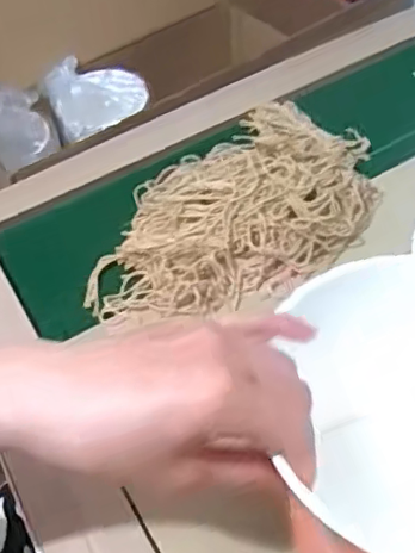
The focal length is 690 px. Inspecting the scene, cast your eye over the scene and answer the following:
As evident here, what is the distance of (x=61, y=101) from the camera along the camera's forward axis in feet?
3.963

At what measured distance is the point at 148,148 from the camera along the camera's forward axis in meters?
0.639

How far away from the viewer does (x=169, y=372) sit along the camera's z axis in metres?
0.278

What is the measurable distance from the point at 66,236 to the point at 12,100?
61.8 centimetres

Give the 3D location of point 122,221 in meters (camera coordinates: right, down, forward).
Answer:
(-0.077, -0.050, 0.625)

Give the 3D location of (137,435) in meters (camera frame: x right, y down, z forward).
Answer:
(-0.027, 0.061, 0.276)

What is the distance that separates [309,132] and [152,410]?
1.315 ft

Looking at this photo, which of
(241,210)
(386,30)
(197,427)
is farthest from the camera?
(386,30)

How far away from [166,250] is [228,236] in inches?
2.03

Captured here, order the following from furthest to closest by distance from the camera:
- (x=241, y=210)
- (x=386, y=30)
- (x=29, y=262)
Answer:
(x=386, y=30), (x=29, y=262), (x=241, y=210)

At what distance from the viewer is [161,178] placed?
588mm

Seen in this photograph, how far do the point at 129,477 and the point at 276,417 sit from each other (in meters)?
0.062

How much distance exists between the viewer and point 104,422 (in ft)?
0.910

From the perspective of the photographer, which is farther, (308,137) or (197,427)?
(308,137)

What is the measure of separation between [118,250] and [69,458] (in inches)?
11.66

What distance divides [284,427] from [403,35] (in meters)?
0.577

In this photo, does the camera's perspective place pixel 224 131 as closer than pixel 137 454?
No

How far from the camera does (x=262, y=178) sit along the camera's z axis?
1.770 feet

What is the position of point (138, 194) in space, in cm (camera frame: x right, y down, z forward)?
(-5.9, -7.0, 59.2)

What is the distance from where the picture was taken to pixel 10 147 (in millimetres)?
1115

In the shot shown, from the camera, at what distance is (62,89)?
120.7 cm

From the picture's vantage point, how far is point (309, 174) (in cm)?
54.9

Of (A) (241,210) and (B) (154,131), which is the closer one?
(A) (241,210)
